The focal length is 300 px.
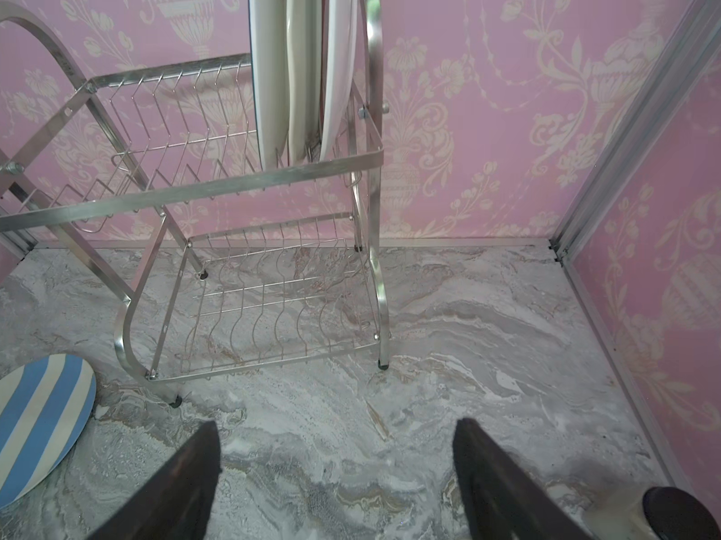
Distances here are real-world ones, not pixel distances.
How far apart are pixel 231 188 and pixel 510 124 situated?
43.9 cm

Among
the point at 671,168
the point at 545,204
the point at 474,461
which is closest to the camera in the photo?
the point at 474,461

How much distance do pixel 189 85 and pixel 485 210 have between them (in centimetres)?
53.7

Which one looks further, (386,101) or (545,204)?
(545,204)

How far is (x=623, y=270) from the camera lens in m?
0.51

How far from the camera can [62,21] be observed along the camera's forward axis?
370mm

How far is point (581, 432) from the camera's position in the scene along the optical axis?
1.335 ft

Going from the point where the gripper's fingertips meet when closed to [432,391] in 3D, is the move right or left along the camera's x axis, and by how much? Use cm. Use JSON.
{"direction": "right", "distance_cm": 10.8}

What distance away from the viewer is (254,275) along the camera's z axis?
1.887 ft

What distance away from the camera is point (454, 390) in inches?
17.29

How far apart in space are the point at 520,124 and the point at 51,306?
88.3 cm

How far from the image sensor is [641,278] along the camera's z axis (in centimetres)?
47.9

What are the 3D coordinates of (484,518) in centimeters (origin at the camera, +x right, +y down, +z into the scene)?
(3.1, 5.9, 8.2)

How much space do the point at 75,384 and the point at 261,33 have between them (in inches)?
22.16

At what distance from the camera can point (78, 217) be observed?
7.64 inches

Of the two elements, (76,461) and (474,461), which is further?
(76,461)

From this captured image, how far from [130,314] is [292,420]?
9.68 inches

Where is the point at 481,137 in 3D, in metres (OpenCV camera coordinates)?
(0.186, -0.193, 0.487)

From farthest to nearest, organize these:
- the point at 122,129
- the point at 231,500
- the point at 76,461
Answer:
the point at 122,129
the point at 76,461
the point at 231,500

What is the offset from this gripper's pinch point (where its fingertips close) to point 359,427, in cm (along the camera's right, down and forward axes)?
(0.7, 14.8, 31.6)

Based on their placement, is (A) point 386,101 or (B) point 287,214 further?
(B) point 287,214

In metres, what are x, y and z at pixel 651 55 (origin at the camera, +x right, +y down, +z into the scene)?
(0.360, -0.251, 0.405)

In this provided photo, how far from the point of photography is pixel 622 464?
0.39 meters

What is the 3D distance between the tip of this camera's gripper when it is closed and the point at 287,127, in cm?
18.8

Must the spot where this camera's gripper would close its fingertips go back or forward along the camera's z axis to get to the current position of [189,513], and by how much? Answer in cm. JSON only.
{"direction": "back", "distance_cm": 2.0}

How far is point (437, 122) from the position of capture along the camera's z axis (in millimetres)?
469

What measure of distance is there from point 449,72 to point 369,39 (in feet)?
0.80
